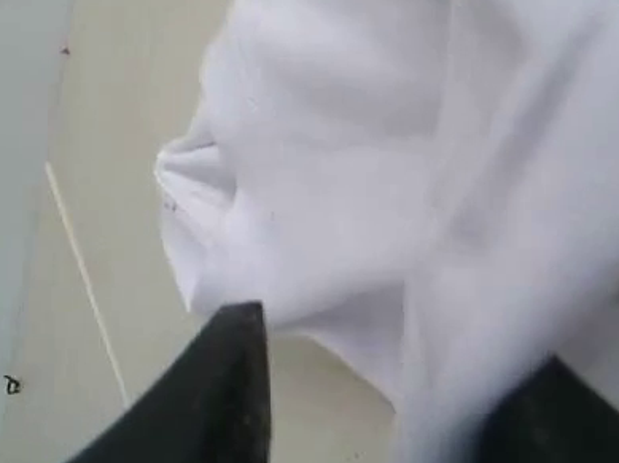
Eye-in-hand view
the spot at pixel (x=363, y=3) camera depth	20.3cm.
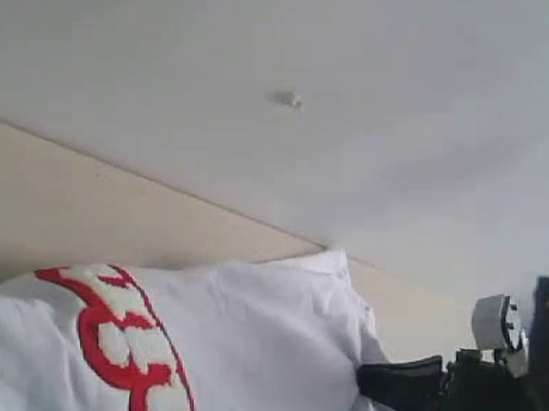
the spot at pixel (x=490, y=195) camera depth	64.9cm.
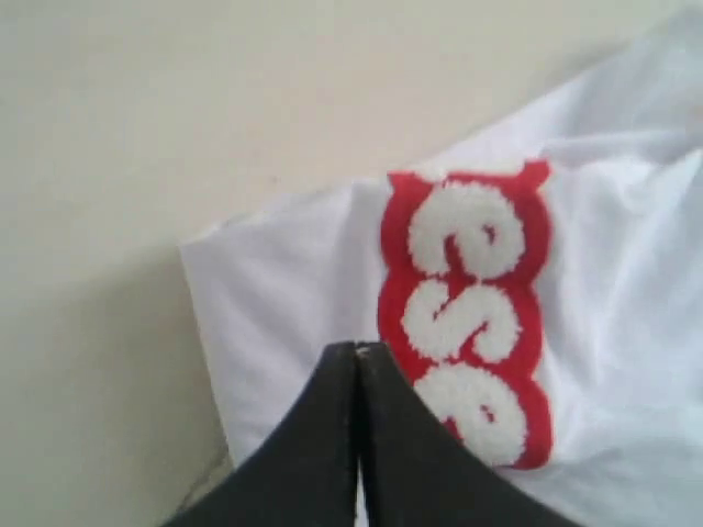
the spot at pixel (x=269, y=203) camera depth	27.1cm.
